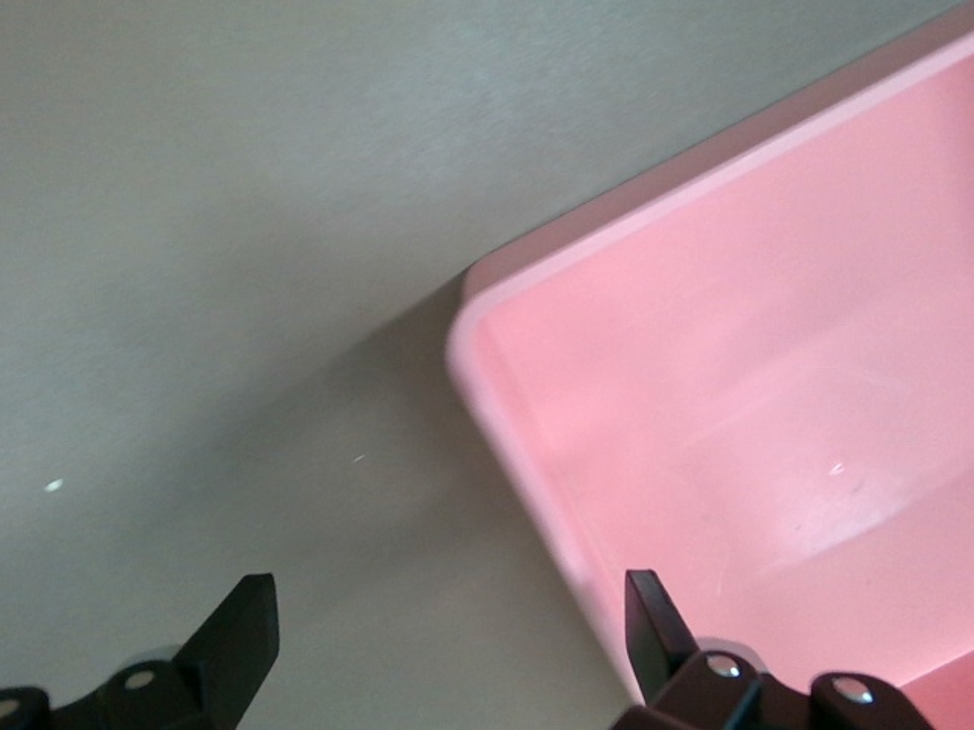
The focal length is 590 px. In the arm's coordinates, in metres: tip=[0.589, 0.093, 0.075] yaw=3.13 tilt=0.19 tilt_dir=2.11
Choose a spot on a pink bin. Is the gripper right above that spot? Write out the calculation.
Pink bin: pixel (716, 368)
Where the gripper would land: (443, 471)
Gap right in the image ~ 0.111 m
Gap up in the image ~ 0.036 m
Image right, in the arm's axes = (cos(yaw), sin(yaw)) = (cos(3.13), sin(3.13)) = (-1.000, 0.012)
Image up, in the arm's axes = (-sin(yaw), cos(yaw)) = (-0.012, -1.000)
Move = gap right * image right + gap up * image up = 0.111 * (-1.000, 0.012) + 0.036 * (-0.012, -1.000) = (-0.111, -0.035) m
Goal = tip + move = (0.589, 0.093) + (-0.111, -0.035) = (0.478, 0.058) m
Length of the move = sqrt((-0.111)**2 + (-0.035)**2) = 0.116 m
Lined up (within 0.02 m)? 0.116 >= 0.02, so no
